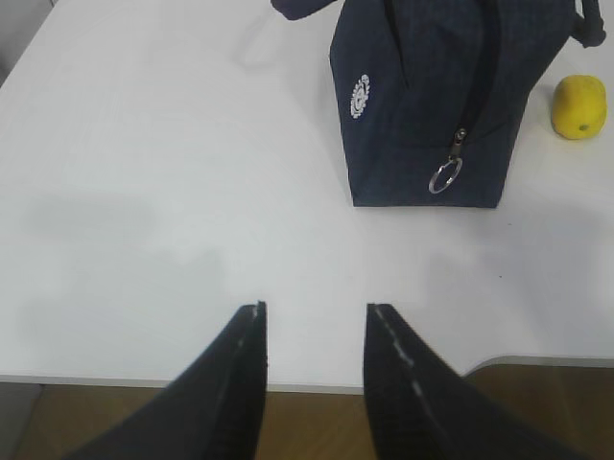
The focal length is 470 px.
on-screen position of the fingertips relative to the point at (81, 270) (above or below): below
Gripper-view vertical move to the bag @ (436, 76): up
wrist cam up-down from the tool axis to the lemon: 1.3 centimetres up
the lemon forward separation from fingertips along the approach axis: 35.8 centimetres
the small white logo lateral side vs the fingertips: right
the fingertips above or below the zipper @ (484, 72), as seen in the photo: below
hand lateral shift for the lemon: 25.2 centimetres to the right
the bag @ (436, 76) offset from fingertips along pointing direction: 23.7 centimetres
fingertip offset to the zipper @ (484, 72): 11.6 centimetres to the right; 5.0 centimetres up; 23.6 centimetres forward
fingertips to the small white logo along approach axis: 32.8 centimetres
